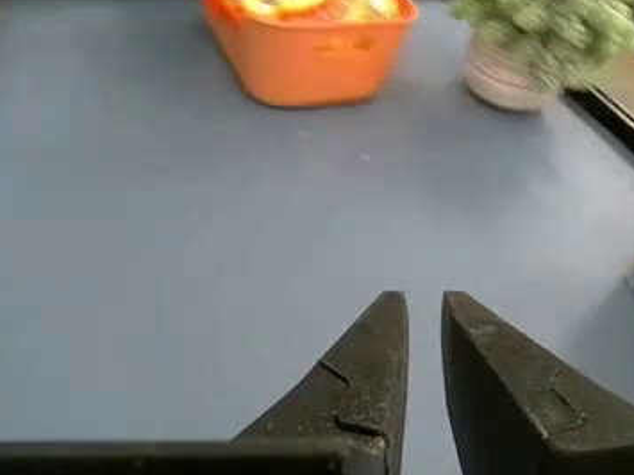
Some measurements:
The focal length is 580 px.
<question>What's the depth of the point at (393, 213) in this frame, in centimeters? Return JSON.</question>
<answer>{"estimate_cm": 39.7}</answer>
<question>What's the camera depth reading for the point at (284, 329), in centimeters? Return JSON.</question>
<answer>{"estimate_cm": 32.0}</answer>
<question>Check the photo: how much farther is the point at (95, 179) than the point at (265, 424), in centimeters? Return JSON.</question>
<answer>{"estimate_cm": 32.0}</answer>
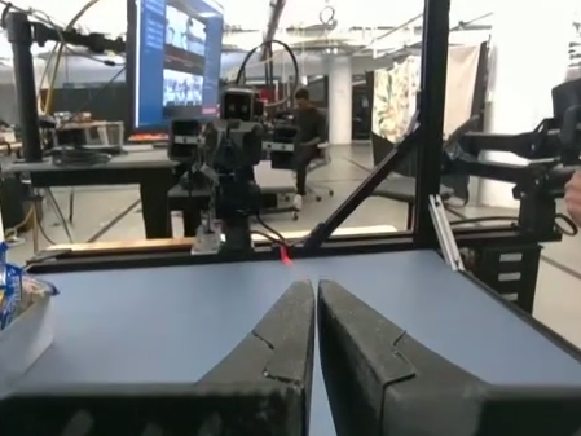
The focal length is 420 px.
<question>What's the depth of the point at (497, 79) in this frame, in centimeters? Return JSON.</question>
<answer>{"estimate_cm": 394.2}</answer>
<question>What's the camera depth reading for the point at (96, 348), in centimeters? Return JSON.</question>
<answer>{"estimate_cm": 48.5}</answer>
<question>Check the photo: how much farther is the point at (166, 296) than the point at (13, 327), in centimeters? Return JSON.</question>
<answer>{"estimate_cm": 20.6}</answer>
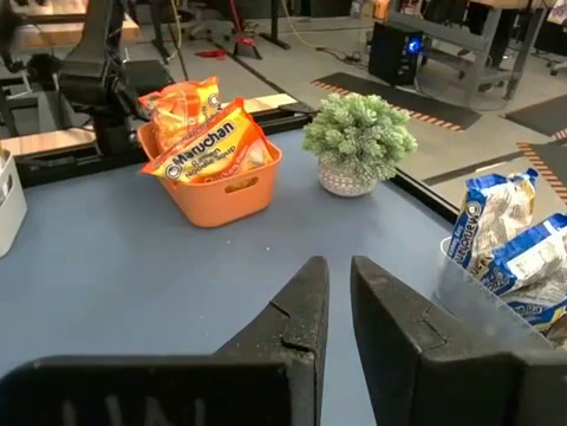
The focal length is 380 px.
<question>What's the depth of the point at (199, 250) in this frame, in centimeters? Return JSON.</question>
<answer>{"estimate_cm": 47.7}</answer>
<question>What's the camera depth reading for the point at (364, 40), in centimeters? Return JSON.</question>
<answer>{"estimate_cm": 474.6}</answer>
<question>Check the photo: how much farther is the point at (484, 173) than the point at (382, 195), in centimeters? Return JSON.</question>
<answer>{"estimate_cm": 173.1}</answer>
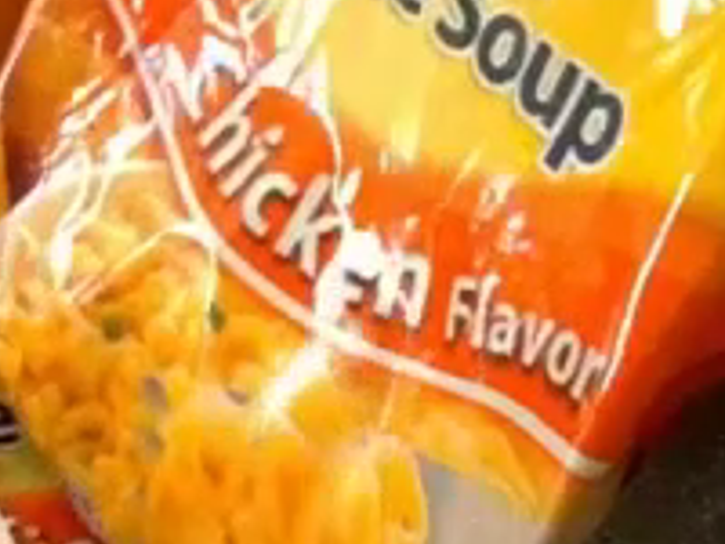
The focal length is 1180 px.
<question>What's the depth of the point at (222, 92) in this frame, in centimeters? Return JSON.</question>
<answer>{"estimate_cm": 12.2}</answer>
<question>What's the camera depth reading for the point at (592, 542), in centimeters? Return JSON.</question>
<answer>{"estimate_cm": 7.3}</answer>
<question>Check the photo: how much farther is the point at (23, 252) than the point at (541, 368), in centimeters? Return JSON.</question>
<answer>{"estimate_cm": 5.2}</answer>
